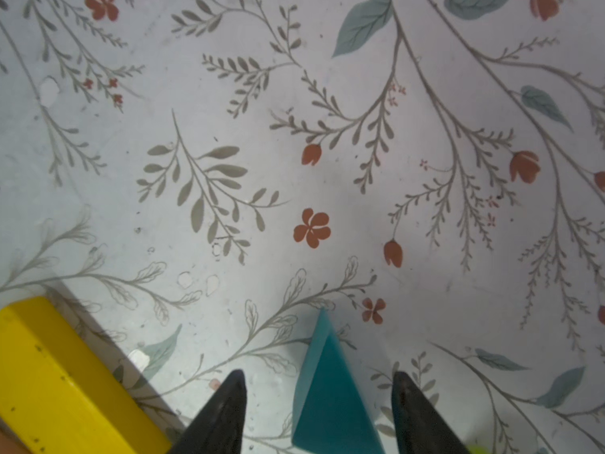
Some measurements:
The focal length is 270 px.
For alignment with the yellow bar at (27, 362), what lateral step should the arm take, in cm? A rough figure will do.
left: 11

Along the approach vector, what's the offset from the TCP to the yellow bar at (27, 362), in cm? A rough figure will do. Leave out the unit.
1

